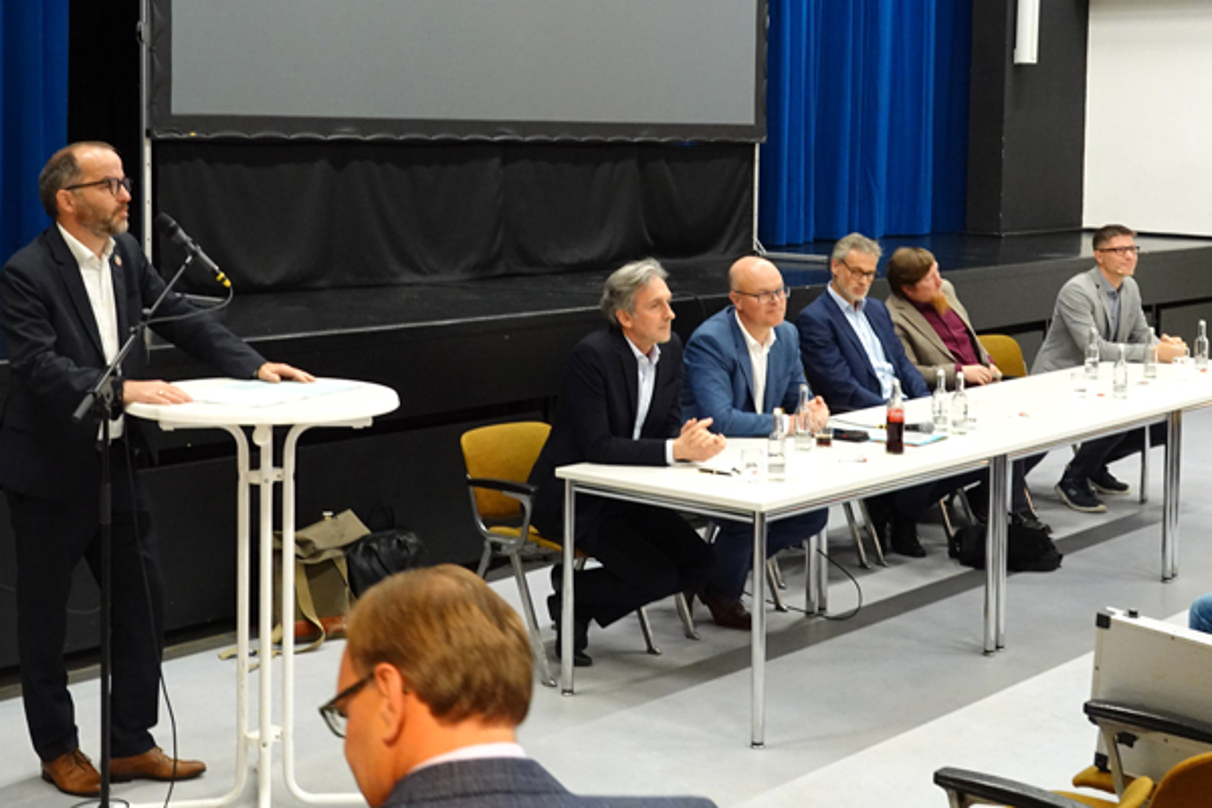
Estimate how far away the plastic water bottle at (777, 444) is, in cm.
405.1
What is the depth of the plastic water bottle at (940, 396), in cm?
477.3
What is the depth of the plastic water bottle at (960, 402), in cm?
481.4
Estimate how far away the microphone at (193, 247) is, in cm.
303.1
